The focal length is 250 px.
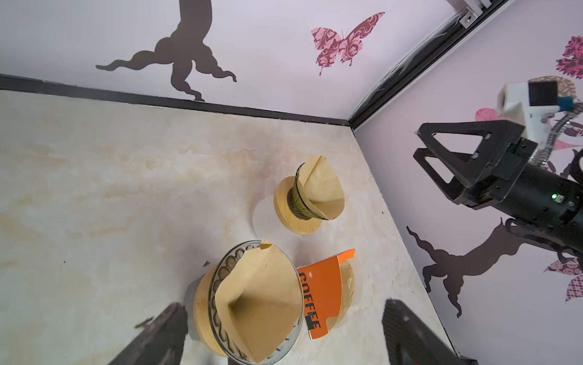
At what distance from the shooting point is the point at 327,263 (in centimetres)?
42.0

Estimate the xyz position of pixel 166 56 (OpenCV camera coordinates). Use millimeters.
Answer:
(-231, -217, 443)

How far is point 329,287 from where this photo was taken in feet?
1.36

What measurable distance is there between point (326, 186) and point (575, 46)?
58.8 cm

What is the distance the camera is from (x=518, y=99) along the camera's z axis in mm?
288

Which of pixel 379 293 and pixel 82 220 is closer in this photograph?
pixel 82 220

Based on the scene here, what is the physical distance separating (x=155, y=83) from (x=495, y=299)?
0.92 meters

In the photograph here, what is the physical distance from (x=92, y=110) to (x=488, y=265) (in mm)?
924

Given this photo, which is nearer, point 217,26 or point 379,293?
point 217,26

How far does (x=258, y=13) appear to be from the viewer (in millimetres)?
448

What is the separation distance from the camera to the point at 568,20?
1.693 feet

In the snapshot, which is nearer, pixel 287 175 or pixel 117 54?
pixel 117 54

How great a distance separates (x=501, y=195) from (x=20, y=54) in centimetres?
64.5

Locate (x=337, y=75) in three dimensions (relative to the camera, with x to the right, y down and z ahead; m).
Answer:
(0.127, -0.279, 0.686)

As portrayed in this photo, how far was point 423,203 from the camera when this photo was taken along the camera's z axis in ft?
2.49

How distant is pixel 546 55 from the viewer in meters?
0.54

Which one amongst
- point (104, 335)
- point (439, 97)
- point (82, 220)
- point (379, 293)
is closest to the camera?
point (104, 335)

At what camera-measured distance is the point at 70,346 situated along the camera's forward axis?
0.28 metres

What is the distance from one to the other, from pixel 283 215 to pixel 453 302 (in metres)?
0.63

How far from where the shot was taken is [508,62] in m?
0.59

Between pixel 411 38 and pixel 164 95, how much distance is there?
0.64 meters

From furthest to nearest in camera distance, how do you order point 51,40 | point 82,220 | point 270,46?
point 270,46 → point 51,40 → point 82,220

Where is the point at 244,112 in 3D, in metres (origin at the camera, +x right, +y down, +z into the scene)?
(-0.120, -0.166, 0.614)
